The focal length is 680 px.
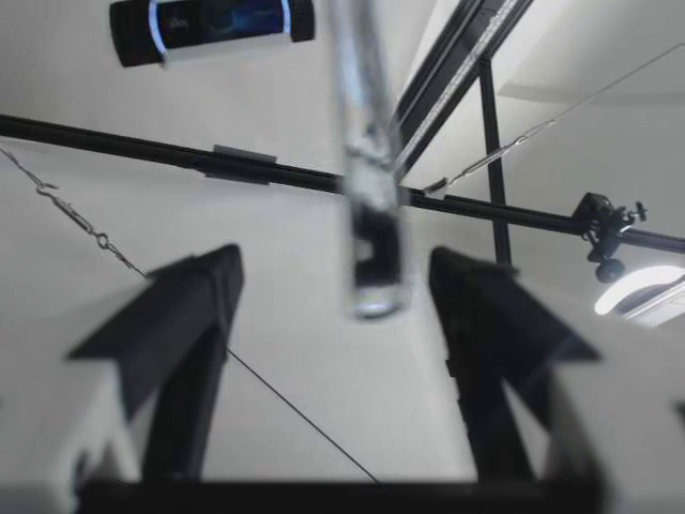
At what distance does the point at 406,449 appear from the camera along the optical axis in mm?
836

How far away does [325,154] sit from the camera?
95.7cm

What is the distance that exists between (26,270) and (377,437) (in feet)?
1.48

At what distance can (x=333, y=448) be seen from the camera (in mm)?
813

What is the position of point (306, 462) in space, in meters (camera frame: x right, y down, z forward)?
(-0.038, 0.229, 0.799)

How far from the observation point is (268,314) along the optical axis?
832mm

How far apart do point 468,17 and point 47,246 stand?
2.49 m

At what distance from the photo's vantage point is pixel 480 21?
2.88 meters

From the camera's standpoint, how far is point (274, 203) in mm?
883

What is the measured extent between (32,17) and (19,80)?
81mm

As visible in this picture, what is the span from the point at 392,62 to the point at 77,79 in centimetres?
39.9

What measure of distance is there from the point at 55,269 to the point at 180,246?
142mm

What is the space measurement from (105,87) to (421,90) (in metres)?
2.38

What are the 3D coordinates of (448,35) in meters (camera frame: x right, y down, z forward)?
(0.471, -0.992, 2.929)

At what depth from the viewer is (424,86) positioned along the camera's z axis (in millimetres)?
3065

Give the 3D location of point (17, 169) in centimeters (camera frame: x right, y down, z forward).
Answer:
(-37.4, -11.3, 79.3)

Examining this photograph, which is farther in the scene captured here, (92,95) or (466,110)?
(466,110)

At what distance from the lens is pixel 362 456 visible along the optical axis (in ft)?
2.68

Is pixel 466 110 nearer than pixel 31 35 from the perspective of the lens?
No

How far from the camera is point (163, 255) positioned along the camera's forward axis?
812 mm
